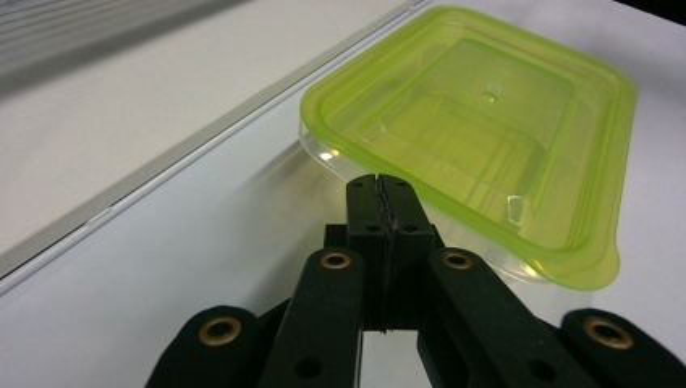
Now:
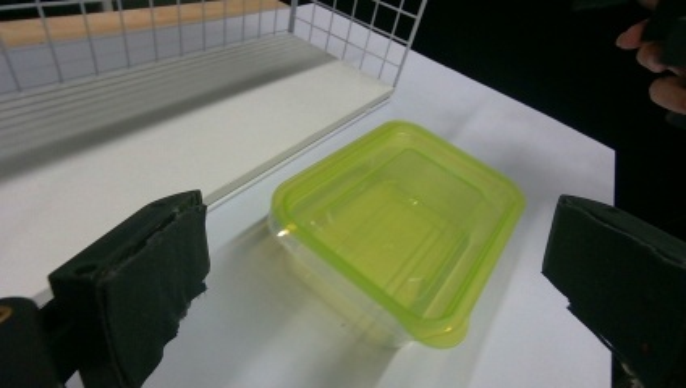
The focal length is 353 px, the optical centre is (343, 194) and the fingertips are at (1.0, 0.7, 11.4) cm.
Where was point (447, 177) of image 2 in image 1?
[520, 69]
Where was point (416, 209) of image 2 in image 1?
[478, 120]
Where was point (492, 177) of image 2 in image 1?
[583, 62]
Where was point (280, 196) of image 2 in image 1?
[311, 105]
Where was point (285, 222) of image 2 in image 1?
[328, 137]
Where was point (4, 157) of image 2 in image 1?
[3, 73]
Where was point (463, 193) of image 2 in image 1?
[543, 88]
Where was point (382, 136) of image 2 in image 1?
[430, 25]
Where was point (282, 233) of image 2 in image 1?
[326, 154]
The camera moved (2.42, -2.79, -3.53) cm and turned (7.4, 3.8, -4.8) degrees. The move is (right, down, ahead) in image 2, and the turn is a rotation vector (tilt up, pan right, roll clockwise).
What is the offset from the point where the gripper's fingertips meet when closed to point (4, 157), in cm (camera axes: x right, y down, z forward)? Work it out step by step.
In image 1: (3, 73)
Lens distortion: small
With the camera's turn undone = (3, 73) rotated by (-7.4, -3.8, 4.8) degrees = (-19, 86)
Parallax in y = 86 - 157 = -71 px
Pixels from centre = 86 - 194 = -108 px
Depth = (focal length * move down - pixels from centre * move ahead) / parallax = (353 * (-2.79) - (-108) * (-3.53)) / (-71) = (-984.87 - 381.24) / (-71) = -1366.11 / (-71) = 19.2 cm
Right of the camera ≈ -18.7 cm
Down from the camera ≈ -2.0 cm
From the fingertips = (right, down, depth) - fingertips = (-18.7, -2.0, 19.2) - (1.0, 0.7, 11.4) = (-19.7, -2.7, 7.8) cm
Is that point where the fingertips would close? no
